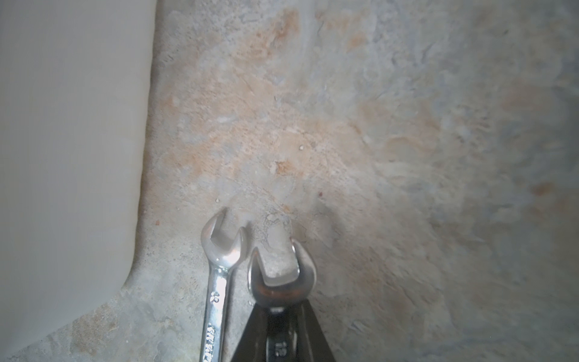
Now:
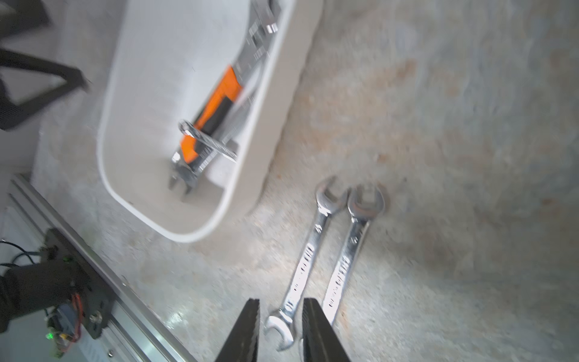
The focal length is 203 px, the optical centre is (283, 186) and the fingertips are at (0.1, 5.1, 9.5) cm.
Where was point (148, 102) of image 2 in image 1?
out of view
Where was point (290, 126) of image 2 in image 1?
[157, 146]
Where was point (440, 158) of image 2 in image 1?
[362, 150]
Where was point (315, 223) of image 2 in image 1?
[211, 289]
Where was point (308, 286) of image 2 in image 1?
out of view
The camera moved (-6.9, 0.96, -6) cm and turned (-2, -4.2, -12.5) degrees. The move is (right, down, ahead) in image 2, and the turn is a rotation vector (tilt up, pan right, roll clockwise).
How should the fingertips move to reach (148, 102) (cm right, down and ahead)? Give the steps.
In image 1: out of view, so can't triangulate
Depth by eye ~ 21.8 cm
Right of the camera ~ -14.5 cm
Down from the camera ~ -8.5 cm
Offset = (right, down, depth) - fingertips = (-14.5, -8.5, 21.8) - (0.1, 5.1, 9.5) = (-14.6, -13.6, 12.3) cm
Between the fingers? no
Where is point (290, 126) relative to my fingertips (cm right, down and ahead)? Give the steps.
In image 1: (157, 146)
Lens distortion: small
With the camera's turn undone = (157, 146) rotated by (2, 4.2, 12.5) degrees = (187, 116)
Disparity in x = 187 - 290 = -103 px
Pixels from centre = 187 - 283 = -96 px
Depth = (focal length * move right - pixels from centre * move ahead) / disparity = (203 * (-6.9) - (-96) * (-6)) / (-103) = (-1400.7 - 576) / (-103) = -1976.7 / (-103) = 19.2 cm
Right of the camera ~ 0.7 cm
Down from the camera ~ -5.3 cm
Offset = (right, down, depth) - fingertips = (0.7, -5.3, 19.2) - (0.1, 5.1, 9.5) = (0.6, -10.4, 9.7) cm
Between the fingers? no
